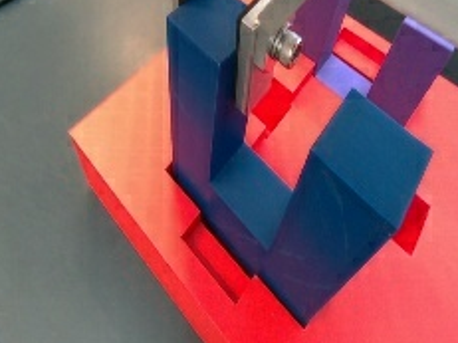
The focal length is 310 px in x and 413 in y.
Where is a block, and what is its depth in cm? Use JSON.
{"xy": [361, 177], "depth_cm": 9.9}
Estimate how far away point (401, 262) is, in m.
0.17
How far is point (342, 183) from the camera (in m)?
0.10
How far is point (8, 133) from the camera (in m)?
0.27
